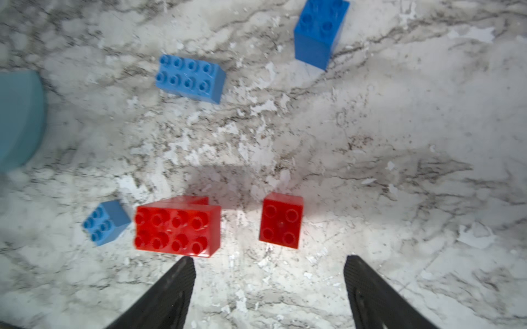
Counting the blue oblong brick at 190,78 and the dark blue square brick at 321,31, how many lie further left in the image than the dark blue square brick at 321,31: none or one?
One.
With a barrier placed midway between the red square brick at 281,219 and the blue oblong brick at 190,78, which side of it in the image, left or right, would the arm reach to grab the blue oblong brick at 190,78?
Left.
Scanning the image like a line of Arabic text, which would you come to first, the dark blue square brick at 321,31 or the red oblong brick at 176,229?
The dark blue square brick.
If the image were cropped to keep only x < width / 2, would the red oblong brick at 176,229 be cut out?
No.
